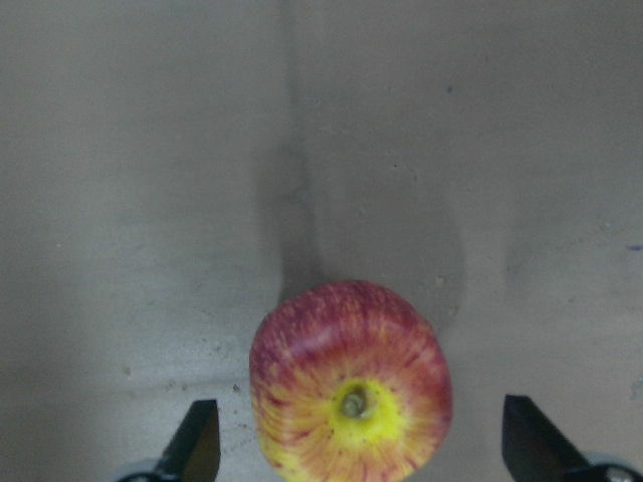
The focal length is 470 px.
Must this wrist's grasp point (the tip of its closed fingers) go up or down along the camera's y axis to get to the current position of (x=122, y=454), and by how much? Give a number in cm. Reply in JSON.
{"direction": "down", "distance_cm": 3.4}

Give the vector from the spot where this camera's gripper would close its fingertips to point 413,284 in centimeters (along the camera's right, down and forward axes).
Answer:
(2.6, -4.0, 3.4)

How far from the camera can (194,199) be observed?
19.0 centimetres

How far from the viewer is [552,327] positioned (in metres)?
0.20

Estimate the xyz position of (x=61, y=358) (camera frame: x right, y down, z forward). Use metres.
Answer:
(-0.111, 0.049, 0.197)

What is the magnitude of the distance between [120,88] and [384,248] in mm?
124

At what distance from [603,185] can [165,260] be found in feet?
0.60

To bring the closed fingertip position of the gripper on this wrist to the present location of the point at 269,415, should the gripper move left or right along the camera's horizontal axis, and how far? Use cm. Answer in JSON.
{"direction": "left", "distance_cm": 2.8}

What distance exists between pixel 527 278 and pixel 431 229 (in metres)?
0.05

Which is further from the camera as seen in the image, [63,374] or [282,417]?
[63,374]

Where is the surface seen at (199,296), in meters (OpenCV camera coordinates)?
(-0.051, 0.023, 0.194)

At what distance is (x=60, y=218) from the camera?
19.1 cm

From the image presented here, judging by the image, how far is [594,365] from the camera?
0.652ft

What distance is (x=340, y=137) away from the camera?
18.7 cm

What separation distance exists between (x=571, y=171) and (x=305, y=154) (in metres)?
0.11

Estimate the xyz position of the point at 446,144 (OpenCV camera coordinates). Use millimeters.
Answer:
(50, -40, 188)

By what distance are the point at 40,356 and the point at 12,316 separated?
0.067 ft

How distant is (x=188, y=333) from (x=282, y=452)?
0.256 feet

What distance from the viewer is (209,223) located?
0.19 metres

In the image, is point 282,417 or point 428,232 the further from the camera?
point 428,232

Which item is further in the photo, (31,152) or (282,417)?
(31,152)

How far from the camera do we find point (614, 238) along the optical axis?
0.19m

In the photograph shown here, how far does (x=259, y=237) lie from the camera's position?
0.19 meters

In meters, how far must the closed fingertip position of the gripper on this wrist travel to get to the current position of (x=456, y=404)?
0.06

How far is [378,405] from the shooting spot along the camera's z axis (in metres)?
0.14
